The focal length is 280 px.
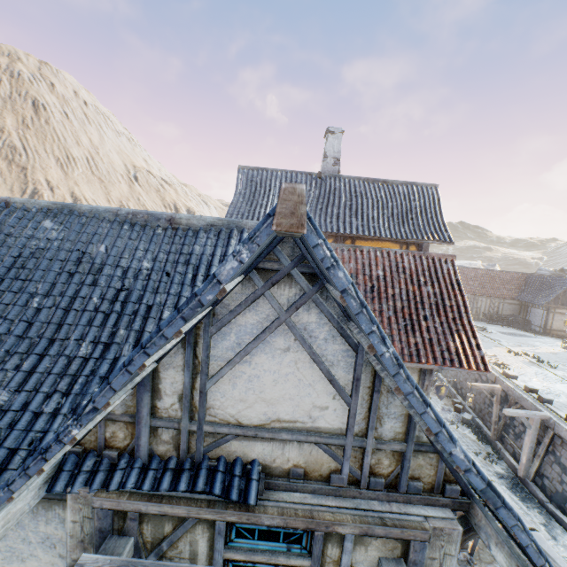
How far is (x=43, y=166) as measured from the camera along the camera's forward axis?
5181 cm

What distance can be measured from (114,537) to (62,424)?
1334 millimetres

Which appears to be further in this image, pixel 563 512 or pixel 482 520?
pixel 563 512

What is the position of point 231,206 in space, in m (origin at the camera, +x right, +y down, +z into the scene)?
(-2.35, -3.47, 12.85)

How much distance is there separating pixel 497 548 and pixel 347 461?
1.49 meters

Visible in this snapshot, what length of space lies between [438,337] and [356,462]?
6033 mm

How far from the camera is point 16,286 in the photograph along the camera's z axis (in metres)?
4.22

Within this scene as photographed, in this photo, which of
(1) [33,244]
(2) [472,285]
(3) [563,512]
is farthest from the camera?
(2) [472,285]

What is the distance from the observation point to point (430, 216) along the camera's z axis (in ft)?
44.0

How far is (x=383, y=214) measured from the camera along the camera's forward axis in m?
13.4

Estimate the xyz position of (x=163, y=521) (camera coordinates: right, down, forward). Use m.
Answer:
(-1.24, 2.45, 2.92)

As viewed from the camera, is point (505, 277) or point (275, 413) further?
point (505, 277)

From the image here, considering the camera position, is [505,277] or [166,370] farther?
[505,277]

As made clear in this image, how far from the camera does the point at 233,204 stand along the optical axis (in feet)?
42.6

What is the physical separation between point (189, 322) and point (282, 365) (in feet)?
3.81

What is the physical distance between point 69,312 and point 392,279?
8.15m

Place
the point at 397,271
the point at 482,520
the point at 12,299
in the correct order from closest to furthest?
1. the point at 482,520
2. the point at 12,299
3. the point at 397,271

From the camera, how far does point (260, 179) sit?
14172 millimetres

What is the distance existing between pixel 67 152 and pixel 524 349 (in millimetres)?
78934

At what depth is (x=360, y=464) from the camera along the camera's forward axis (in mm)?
3096

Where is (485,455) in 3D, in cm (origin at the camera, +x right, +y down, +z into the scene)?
(1023, 870, 1432)

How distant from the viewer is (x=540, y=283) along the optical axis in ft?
101

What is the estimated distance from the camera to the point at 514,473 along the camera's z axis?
13180 mm
